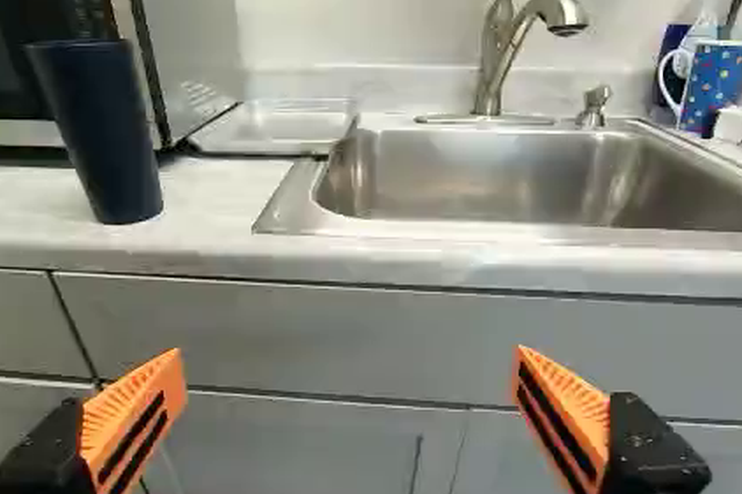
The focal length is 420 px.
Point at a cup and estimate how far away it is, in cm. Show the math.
Pixel: (721, 64)
Edge pixels: (708, 39), (708, 130)
Apparent span = 130 - 39 = 91 px
Physical span ~ 14.7 cm
Depth = focal length * physical span / apparent span = 420 * 14.7 / 91 = 67.8 cm
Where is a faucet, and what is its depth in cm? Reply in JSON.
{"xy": [561, 13], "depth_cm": 54.5}
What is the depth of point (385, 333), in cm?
44.6
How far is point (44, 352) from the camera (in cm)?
50.3
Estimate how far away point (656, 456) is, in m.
0.112
